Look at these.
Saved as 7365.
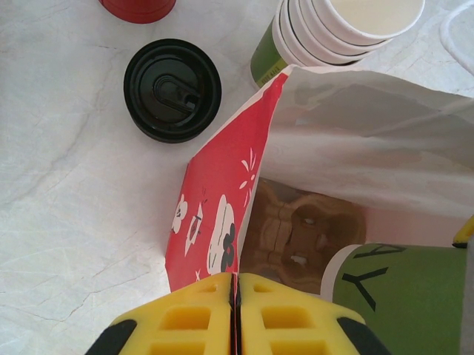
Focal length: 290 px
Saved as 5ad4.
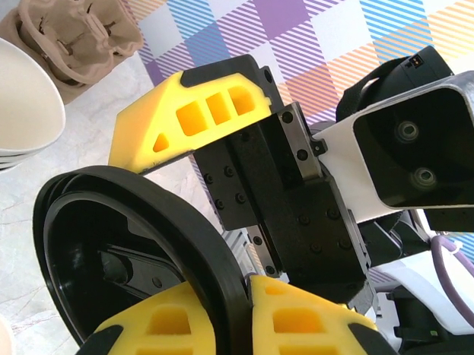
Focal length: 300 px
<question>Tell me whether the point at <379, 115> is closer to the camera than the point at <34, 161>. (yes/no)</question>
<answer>yes</answer>
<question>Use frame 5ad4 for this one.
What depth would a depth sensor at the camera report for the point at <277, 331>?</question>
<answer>62 mm</answer>
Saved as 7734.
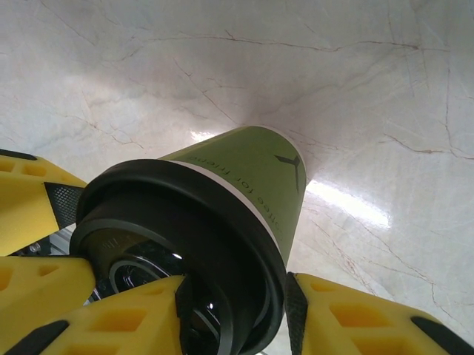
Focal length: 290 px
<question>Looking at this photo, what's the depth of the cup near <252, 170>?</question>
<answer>117 mm</answer>
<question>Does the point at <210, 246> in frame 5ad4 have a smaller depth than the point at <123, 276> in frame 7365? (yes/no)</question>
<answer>yes</answer>
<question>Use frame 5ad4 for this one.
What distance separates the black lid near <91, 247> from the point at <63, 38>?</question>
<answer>375 mm</answer>
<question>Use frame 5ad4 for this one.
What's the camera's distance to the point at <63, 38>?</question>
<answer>382 mm</answer>
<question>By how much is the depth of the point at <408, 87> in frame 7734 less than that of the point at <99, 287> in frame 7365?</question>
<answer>149 mm</answer>
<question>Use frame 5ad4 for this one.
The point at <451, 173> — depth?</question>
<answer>106 mm</answer>
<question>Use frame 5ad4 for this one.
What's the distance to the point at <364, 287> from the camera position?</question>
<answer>139 mm</answer>
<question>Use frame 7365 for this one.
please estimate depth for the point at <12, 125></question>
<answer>282 mm</answer>
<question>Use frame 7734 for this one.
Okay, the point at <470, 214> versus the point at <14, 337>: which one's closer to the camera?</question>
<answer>the point at <14, 337></answer>
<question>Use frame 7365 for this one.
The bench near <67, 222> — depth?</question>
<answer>290 mm</answer>
